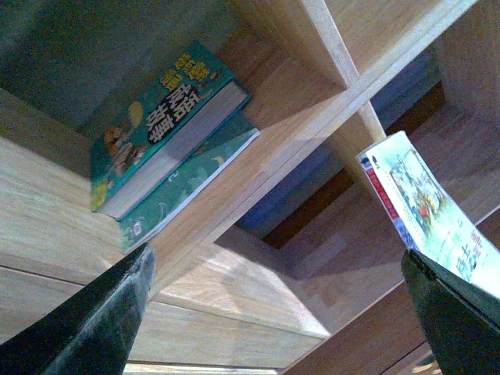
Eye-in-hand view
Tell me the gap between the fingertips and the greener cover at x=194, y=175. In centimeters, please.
29.7 cm
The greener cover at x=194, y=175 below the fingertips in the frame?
no
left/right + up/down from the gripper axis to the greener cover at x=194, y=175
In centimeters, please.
7.6 cm to the left, 10.6 cm down
